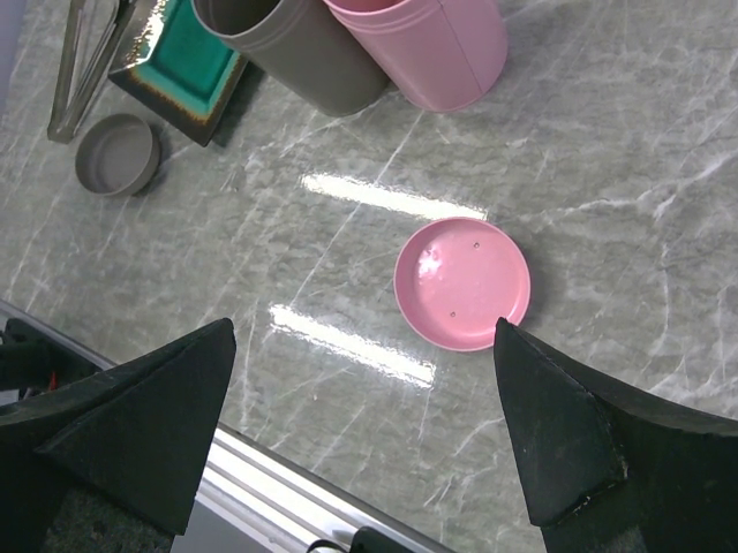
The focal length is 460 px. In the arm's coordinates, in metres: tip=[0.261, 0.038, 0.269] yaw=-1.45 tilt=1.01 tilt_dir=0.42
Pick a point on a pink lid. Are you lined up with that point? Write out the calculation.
Pink lid: pixel (462, 277)
Spot straight below the gripper: (502, 315)
Gap right in the image ≈ -0.030 m
Gap up in the image ≈ 0.033 m
Image right, in the arm's axes = (cos(yaw), sin(yaw)) = (cos(-1.45), sin(-1.45)) = (0.121, -0.993)
Image up, in the arm's axes = (-sin(yaw), cos(yaw)) = (0.993, 0.121)
Move = gap right × image right + gap up × image up = -0.030 × (0.121, -0.993) + 0.033 × (0.993, 0.121) = (0.029, 0.034) m
New position = tip + move = (0.261, 0.038) + (0.029, 0.034) = (0.290, 0.072) m
Distance to move = √(0.029² + 0.034²) = 0.045 m
Lined up (within 0.02 m)? 0.045 ≥ 0.02, so no
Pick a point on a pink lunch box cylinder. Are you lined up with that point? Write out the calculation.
Pink lunch box cylinder: pixel (442, 48)
Spot straight below the gripper: (502, 315)
Gap right in the image ≈ -0.022 m
Gap up in the image ≈ 0.188 m
Image right, in the arm's axes = (cos(yaw), sin(yaw)) = (cos(-1.45), sin(-1.45)) = (0.121, -0.993)
Image up, in the arm's axes = (-sin(yaw), cos(yaw)) = (0.993, 0.121)
Move = gap right × image right + gap up × image up = -0.022 × (0.121, -0.993) + 0.188 × (0.993, 0.121) = (0.184, 0.045) m
New position = tip + move = (0.261, 0.038) + (0.184, 0.045) = (0.445, 0.083) m
Distance to move = √(0.184² + 0.045²) = 0.189 m
Lined up (within 0.02 m)? 0.189 ≥ 0.02, so no
